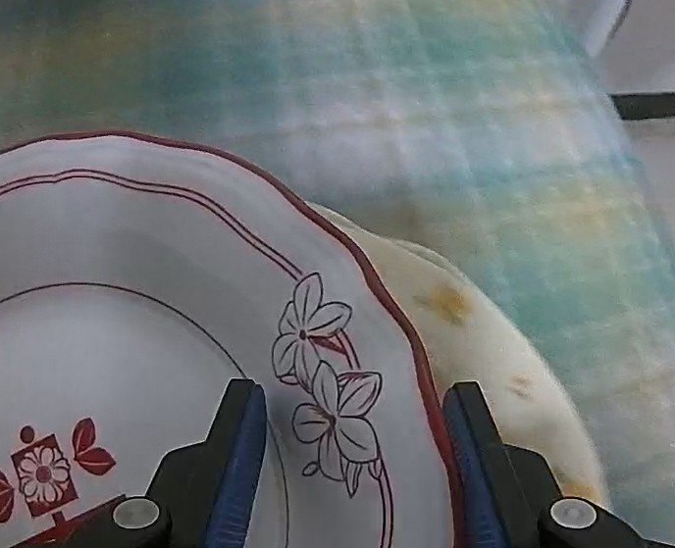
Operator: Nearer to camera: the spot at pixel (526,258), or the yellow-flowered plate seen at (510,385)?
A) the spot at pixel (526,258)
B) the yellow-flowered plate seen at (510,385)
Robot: B
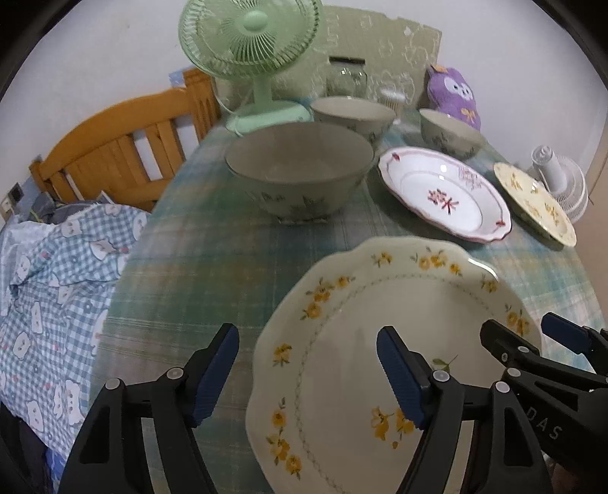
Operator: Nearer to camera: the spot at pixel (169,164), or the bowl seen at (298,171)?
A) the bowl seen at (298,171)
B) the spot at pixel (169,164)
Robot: A
